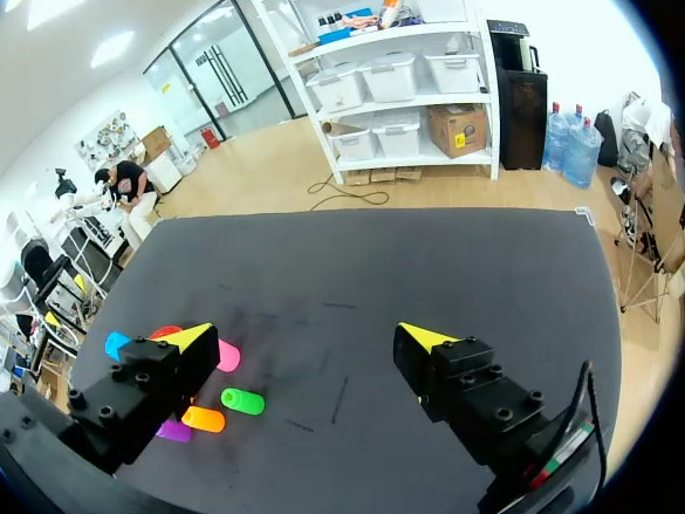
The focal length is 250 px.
Depth of the spot at column 363, row 451 from the viewer? Answer in a sentence.
=> I'd say 20.2 cm.
Between the spot at column 341, row 100 and the spot at column 164, row 186, how far is it? Answer in a sentence.
=> I get 323.2 cm.
Is it the case that the spot at column 424, row 193 is closer to the camera than the spot at column 164, row 186? Return a boolean.
=> True
So how far away from us is the spot at column 438, row 408 in this picture? Tell me briefly.
=> 6.8 cm, roughly.
Which is closer to where the photo was taken from, the spot at column 324, row 96 or the spot at column 346, row 247? Answer in a sentence.
=> It's the spot at column 346, row 247.
Depth reading at the spot at column 341, row 100? Tell me briefly.
=> Looks like 116.9 cm.
how far is it the spot at column 363, row 451 to the spot at column 438, row 408
Tell me briefly.
=> roughly 20.5 cm
Can you estimate how far the spot at column 324, row 96 is from the spot at column 346, row 247? Tell me briefly.
=> roughly 116.9 cm
